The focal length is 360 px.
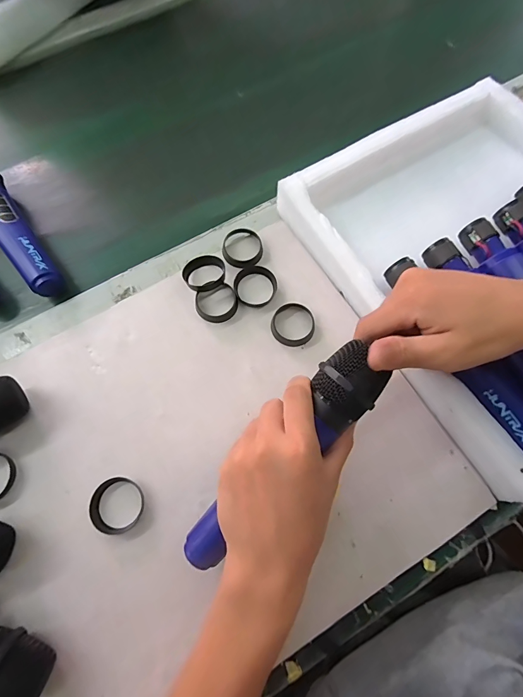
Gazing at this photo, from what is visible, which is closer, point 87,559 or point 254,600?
point 254,600

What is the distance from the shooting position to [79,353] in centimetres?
35.3

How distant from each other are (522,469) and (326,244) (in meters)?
0.246

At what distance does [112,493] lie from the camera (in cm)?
31.1

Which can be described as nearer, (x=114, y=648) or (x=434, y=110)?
(x=114, y=648)

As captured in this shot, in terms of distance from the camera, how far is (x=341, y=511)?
0.999ft

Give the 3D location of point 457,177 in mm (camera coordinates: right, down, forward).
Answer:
(218, -190, 396)

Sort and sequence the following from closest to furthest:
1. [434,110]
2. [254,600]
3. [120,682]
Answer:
1. [254,600]
2. [120,682]
3. [434,110]

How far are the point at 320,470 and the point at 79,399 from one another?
0.784 ft

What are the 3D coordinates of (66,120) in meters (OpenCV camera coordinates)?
(-0.293, -0.342, 0.536)

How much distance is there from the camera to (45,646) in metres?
0.267

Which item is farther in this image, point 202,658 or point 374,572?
point 374,572

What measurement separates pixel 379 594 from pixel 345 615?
32mm

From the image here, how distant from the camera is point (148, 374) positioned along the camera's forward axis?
0.346 meters

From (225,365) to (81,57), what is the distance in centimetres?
54.1

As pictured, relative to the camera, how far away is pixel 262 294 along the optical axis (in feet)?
1.214

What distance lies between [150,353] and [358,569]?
0.265 metres

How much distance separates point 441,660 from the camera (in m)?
0.320

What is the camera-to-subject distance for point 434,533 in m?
0.297

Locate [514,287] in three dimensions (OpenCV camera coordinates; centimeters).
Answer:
(17.3, -4.2, 24.3)

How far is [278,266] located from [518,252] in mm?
224

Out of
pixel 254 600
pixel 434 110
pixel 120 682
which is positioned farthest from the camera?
pixel 434 110

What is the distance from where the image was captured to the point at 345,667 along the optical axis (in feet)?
1.129
